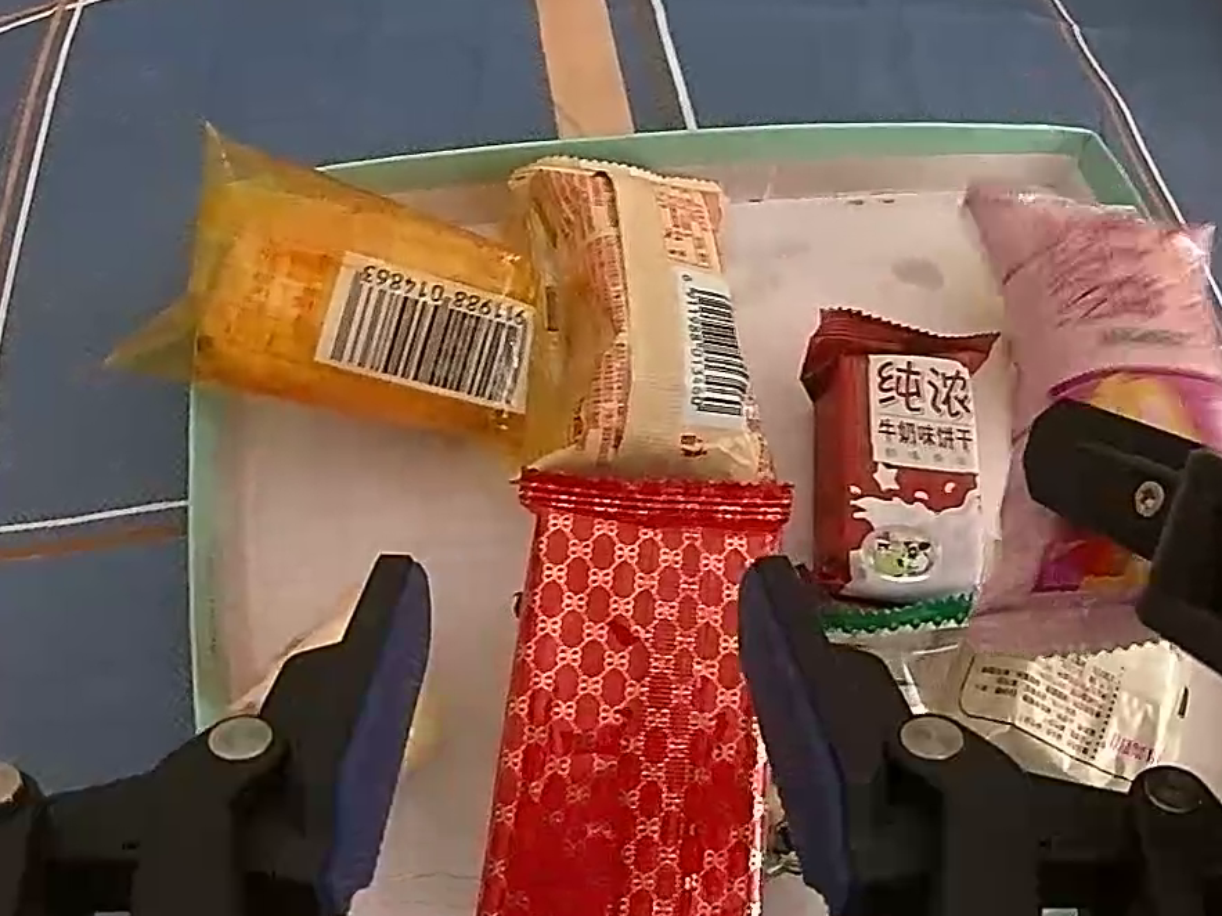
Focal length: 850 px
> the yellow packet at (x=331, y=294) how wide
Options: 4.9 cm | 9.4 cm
4.9 cm
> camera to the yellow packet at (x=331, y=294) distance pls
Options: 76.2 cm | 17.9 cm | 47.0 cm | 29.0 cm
17.9 cm
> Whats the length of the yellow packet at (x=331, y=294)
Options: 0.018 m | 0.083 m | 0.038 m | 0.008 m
0.083 m
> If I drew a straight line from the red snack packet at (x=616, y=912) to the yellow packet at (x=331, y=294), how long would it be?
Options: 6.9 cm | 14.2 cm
14.2 cm
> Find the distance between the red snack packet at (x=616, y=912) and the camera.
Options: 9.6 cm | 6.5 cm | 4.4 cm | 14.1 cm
14.1 cm
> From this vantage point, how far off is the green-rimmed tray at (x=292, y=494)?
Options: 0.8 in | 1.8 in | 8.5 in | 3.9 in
8.5 in
